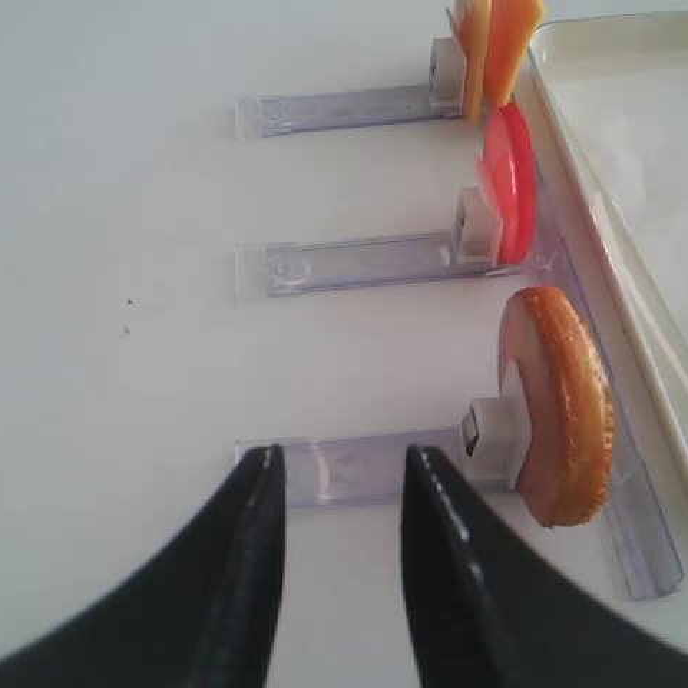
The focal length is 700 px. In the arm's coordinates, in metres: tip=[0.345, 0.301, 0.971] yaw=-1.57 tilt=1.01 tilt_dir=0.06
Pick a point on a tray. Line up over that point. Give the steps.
Tray: pixel (670, 108)
Where the gripper would land: (386, 676)
Offset right in the picture ≈ 0.203 m
Offset up in the picture ≈ 0.334 m
Picture right, in the arm's axes = (cos(yaw), sin(yaw)) = (cos(-1.57), sin(-1.57)) = (0.001, -1.000)
Picture up, in the arm's axes = (-sin(yaw), cos(yaw)) = (1.000, 0.001)
Move = offset right × picture right + offset up × picture up = 0.203 × (0.001, -1.000) + 0.334 × (1.000, 0.001) = (0.334, -0.203) m
Target = tip + move = (0.345, 0.301) + (0.334, -0.203) = (0.679, 0.098) m
Distance to move = √(0.334² + (-0.203)²) = 0.391 m
Lined up before moving (within 0.02 m)? 0.391 ≥ 0.02, so no
